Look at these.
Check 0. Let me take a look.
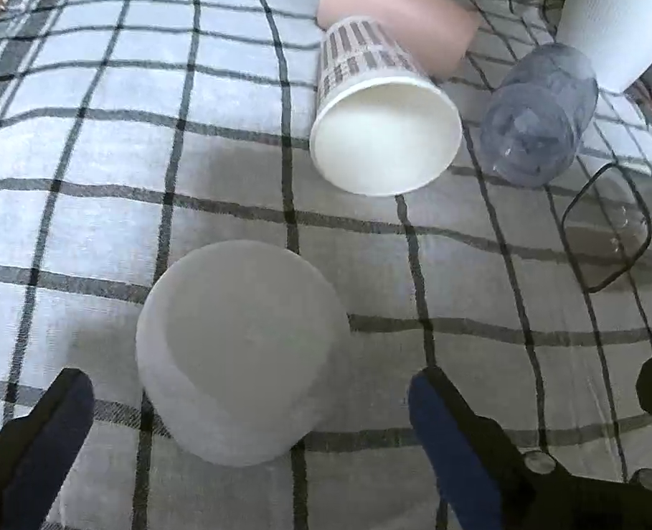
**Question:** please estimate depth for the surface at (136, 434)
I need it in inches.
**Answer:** 5.7

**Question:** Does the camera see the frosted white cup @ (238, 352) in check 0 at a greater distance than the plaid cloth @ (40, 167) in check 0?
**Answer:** No.

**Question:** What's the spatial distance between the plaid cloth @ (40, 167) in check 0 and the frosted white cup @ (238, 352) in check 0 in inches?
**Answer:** 6.5

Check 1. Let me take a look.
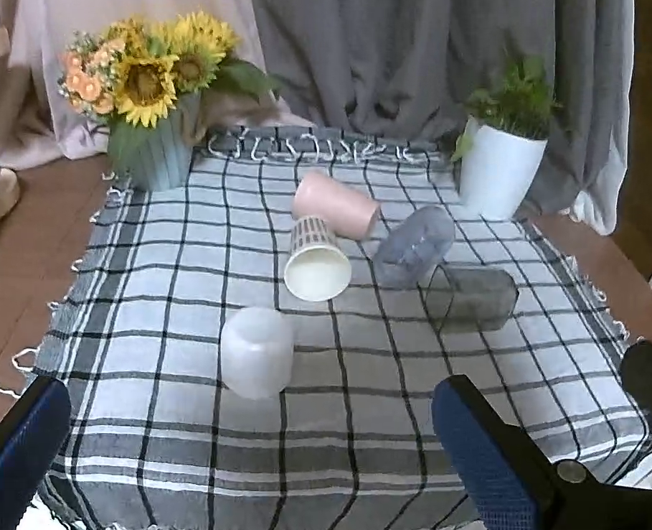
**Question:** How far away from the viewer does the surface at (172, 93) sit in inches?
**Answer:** 18.4

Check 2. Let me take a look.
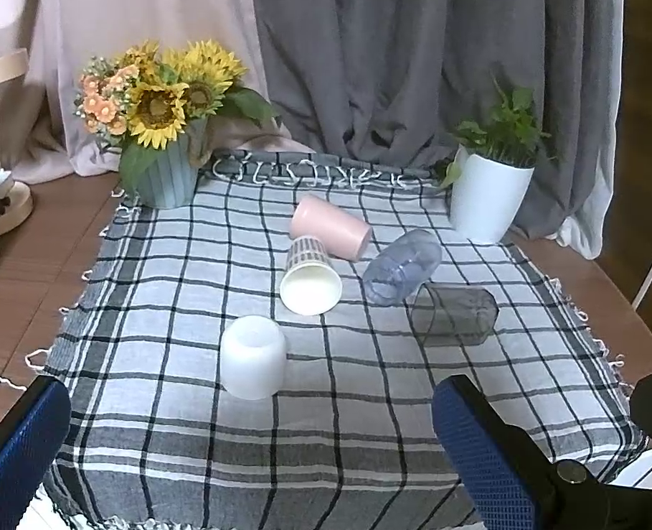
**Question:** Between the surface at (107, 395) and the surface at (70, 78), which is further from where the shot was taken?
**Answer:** surface at (70, 78)

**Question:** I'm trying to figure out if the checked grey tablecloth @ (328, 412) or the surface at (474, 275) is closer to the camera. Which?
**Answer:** checked grey tablecloth @ (328, 412)

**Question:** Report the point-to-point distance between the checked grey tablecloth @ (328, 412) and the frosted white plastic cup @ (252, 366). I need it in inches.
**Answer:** 3.5

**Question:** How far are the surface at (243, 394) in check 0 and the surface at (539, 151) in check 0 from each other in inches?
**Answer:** 8.8

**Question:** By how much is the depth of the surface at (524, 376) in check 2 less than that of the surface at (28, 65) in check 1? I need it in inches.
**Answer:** 4.8

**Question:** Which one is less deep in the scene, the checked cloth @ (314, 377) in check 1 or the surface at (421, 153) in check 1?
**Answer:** checked cloth @ (314, 377) in check 1

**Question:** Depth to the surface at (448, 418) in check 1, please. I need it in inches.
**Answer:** 4.2

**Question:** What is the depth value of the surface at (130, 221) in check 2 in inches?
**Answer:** 25.1

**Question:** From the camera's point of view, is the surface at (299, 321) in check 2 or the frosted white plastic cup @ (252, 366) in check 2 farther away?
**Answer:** surface at (299, 321) in check 2

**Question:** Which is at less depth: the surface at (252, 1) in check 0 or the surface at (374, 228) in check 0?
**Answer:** surface at (374, 228) in check 0

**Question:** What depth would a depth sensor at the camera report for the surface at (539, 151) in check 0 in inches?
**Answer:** 9.3

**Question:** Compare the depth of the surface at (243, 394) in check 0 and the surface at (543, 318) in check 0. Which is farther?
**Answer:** surface at (543, 318) in check 0

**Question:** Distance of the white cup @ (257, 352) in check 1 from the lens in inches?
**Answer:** 13.9

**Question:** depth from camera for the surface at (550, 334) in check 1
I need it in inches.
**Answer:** 19.3

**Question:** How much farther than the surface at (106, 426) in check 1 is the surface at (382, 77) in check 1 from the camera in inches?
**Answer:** 15.3

